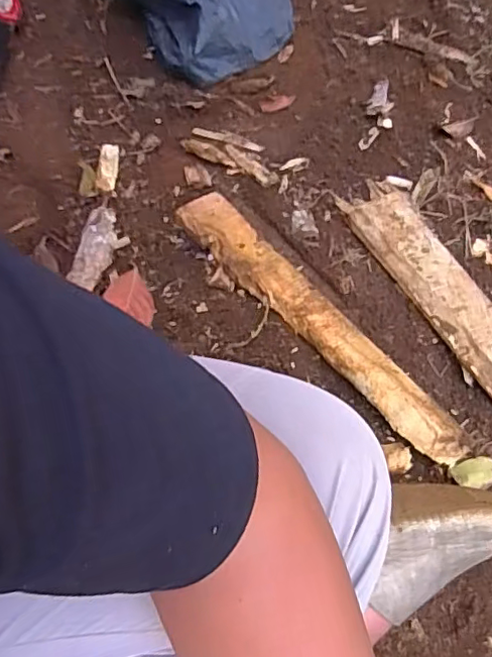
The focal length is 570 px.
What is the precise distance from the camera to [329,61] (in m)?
0.994

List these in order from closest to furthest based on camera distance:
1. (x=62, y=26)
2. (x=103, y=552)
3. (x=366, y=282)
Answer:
(x=103, y=552) → (x=366, y=282) → (x=62, y=26)

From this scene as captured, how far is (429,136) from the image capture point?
899 mm

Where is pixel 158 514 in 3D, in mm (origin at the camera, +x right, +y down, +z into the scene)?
(-32, 72, 219)

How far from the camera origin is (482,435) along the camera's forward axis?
59.5 cm

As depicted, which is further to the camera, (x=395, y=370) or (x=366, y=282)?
(x=366, y=282)

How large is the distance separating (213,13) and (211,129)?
0.566 ft

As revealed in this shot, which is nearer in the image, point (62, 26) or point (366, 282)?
point (366, 282)

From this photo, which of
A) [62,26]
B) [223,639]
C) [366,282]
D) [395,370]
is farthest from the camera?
[62,26]

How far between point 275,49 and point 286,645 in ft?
3.064

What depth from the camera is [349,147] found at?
866 mm

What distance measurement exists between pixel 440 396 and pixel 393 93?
1.864 ft

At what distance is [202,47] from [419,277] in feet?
1.586

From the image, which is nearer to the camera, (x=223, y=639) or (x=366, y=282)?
(x=223, y=639)

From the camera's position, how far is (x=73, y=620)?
320 mm

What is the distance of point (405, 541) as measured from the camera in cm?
42.4

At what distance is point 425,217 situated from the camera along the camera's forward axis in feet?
2.553

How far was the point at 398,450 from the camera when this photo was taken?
0.570 metres

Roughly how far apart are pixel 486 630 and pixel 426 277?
1.369 ft

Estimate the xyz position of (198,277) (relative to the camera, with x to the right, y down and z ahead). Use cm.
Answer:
(-4.9, -5.5, 72.7)

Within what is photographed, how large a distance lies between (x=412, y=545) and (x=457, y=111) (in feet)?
2.583

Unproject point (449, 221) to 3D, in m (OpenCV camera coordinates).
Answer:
(0.291, -0.146, 0.794)

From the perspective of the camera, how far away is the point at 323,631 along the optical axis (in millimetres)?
250
